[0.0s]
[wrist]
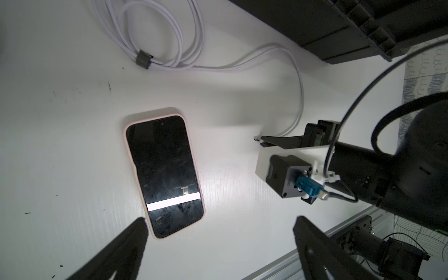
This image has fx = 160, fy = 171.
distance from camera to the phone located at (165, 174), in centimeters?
Looking through the camera, the phone located at (165, 174) is about 20.3 cm away.
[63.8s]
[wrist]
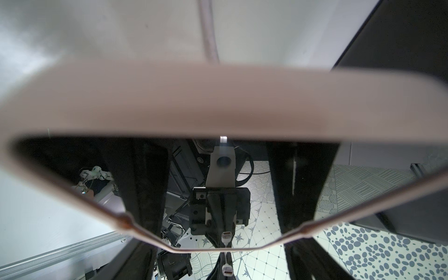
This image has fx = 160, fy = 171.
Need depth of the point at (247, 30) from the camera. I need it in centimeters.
The estimated depth of the point at (247, 30) from the camera is 7.7 cm.
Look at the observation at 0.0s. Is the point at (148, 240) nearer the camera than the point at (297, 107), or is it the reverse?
Of the point at (148, 240) and the point at (297, 107), the one in front from the camera's view is the point at (148, 240).
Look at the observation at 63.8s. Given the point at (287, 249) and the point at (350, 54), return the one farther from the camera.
Depth comparison of the point at (287, 249) and the point at (350, 54): the farther is the point at (350, 54).
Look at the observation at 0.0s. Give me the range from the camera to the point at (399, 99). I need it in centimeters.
Along the camera's viewing axis, the point at (399, 99) is 51.5 cm out.
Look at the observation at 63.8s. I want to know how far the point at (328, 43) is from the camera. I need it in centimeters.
The photo places the point at (328, 43) at a depth of 11.7 cm.
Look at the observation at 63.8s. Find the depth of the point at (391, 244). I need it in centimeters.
In camera coordinates, the point at (391, 244) has a depth of 55.1 cm.
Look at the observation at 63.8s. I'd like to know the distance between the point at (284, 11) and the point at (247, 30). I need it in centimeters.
A string stretched from the point at (284, 11) to the point at (247, 30) would measure 2.0 cm.
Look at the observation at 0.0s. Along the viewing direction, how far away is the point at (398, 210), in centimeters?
The point at (398, 210) sits 16.8 cm from the camera.
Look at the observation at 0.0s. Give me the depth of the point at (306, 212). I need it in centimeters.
From where the picture was taken, the point at (306, 212) is about 34.8 cm away.
